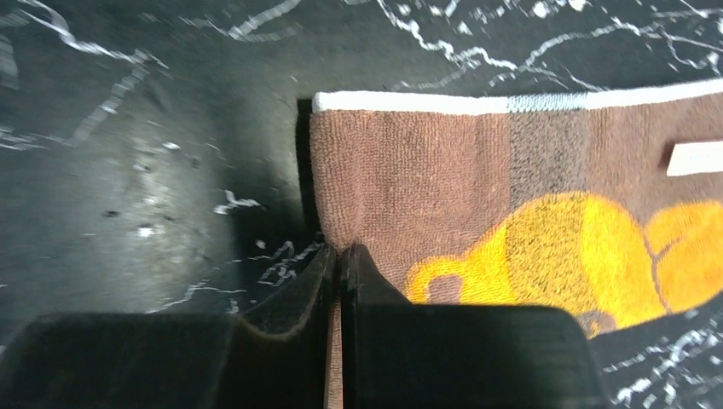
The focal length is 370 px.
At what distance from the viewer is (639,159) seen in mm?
185

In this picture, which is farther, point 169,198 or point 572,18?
point 572,18

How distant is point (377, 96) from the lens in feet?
0.479

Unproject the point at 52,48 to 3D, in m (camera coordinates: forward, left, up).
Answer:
(0.119, 0.101, 0.052)

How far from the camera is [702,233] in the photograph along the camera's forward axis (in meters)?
0.211

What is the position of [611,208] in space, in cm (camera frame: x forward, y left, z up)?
(18.8, -12.8, 0.0)

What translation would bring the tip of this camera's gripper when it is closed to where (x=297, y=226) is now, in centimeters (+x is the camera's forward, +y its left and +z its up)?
(0.7, 1.9, 1.0)

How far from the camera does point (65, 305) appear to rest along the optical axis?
135 millimetres

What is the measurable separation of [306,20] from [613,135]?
0.152 meters

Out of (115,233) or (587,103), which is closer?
(115,233)

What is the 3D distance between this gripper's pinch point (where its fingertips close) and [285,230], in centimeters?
2.6

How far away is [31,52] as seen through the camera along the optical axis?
117 millimetres

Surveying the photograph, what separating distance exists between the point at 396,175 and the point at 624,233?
0.448 ft

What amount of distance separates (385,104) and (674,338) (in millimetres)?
272

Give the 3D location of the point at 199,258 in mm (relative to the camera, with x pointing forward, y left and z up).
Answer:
(146, 64, -20)

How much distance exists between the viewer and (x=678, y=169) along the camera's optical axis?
7.55 inches

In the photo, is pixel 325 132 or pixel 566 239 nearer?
pixel 325 132

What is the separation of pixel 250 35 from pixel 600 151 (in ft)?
0.543

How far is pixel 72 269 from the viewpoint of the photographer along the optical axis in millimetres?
133

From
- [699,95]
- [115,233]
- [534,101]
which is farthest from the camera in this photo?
[699,95]

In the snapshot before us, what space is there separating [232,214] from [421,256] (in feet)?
0.264

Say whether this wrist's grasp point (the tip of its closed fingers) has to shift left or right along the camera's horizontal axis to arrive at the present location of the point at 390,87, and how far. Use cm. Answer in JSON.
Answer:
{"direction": "right", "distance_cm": 2.0}

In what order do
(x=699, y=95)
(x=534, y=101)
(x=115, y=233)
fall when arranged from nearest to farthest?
(x=115, y=233) → (x=534, y=101) → (x=699, y=95)

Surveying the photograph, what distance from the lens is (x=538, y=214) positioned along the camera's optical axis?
17.3cm

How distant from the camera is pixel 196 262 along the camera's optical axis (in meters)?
0.146

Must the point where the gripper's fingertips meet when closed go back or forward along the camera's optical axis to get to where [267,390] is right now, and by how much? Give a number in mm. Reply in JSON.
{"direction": "back", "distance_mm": 97}

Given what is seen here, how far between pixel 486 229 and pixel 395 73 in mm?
79
